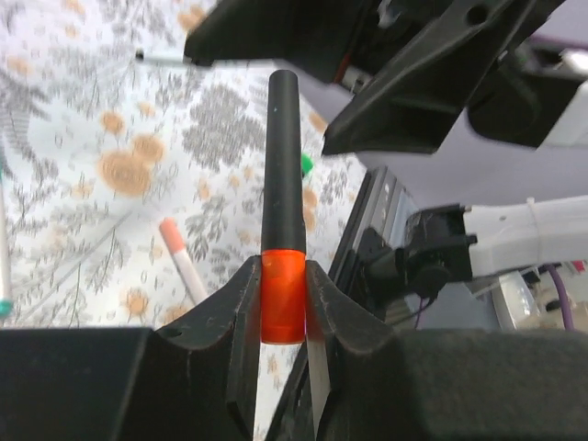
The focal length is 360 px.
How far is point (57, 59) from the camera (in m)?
0.326
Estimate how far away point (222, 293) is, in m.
0.102
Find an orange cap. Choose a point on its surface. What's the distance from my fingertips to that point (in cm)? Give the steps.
Where the fingertips would meet: pixel (283, 267), depth ≈ 14.9 cm
Orange cap: pixel (282, 265), depth ≈ 12.4 cm
Ahead = object depth − fingertip depth = 12.4 − 14.9 = -2.5 cm
Right of the fingertips ≈ 0.0 cm
Down from the fingertips ≈ -0.4 cm
Total distance = √(ahead² + right² + down²) = √((-2.5)² + 0.0² + (-0.4)²) = 2.5 cm
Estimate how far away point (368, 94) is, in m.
0.140
